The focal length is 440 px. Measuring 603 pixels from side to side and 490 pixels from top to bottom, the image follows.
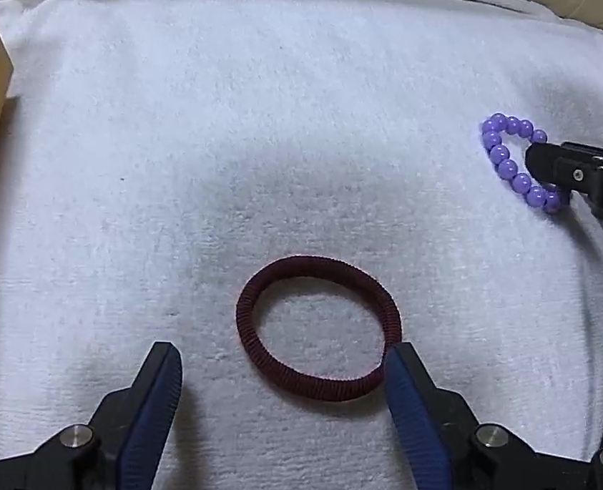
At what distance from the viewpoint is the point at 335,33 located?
235mm

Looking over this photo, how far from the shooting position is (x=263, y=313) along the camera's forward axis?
0.142 metres

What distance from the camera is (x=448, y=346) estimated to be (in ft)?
0.479

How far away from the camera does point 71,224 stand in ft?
0.492

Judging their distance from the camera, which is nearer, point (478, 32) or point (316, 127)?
point (316, 127)

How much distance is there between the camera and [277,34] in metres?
0.228

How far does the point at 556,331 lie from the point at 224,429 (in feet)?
0.437

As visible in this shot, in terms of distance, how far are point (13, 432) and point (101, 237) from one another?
0.078 m

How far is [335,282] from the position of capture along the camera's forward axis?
151 millimetres

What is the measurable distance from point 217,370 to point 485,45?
10.46 inches

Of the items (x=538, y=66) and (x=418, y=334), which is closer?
(x=418, y=334)

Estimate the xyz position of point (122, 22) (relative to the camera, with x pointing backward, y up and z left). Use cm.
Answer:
(-22.5, 13.5, 10.7)

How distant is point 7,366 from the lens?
4.80 inches

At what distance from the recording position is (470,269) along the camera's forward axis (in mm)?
163

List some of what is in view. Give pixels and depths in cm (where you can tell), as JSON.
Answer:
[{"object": "white towel", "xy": [279, 148], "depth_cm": 18.0}, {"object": "dark red hair tie", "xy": [319, 337]}]

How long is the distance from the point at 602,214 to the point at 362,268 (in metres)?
0.099

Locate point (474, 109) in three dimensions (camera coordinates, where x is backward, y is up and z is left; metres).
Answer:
(-0.216, 0.072, -0.094)

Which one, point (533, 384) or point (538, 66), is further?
point (538, 66)
